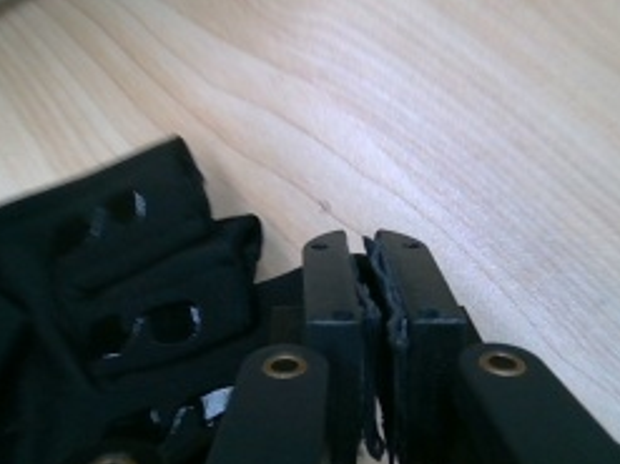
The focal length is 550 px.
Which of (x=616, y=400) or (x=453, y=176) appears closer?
(x=616, y=400)

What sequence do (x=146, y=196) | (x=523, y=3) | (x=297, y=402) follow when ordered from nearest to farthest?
(x=297, y=402) < (x=146, y=196) < (x=523, y=3)

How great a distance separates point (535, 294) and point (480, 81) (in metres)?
0.07

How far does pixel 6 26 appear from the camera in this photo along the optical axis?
20.2 cm

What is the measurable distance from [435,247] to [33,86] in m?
0.15

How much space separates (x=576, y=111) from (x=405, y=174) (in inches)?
2.20

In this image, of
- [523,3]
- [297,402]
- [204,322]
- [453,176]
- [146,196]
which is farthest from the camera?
[523,3]

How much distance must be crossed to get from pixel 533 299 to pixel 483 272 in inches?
0.57

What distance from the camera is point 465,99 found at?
17.0cm

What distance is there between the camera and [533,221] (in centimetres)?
15.2

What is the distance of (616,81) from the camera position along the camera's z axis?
0.548 ft

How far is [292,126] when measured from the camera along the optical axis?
0.17 metres

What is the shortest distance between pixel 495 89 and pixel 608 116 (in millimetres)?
34

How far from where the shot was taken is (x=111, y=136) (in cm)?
17.8

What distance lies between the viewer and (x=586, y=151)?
0.16m

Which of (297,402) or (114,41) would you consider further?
(114,41)

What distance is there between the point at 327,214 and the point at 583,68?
0.306 feet

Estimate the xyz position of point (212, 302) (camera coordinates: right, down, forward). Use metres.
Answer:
(-0.020, 0.015, 0.114)

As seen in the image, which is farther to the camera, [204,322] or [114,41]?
[114,41]

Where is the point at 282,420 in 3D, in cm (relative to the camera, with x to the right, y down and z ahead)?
(-0.3, 2.1, 6.0)

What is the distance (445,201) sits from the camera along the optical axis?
6.18 inches

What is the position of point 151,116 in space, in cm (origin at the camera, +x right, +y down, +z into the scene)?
(-5.2, -3.8, 17.9)

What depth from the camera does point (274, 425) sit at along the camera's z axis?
0.194ft
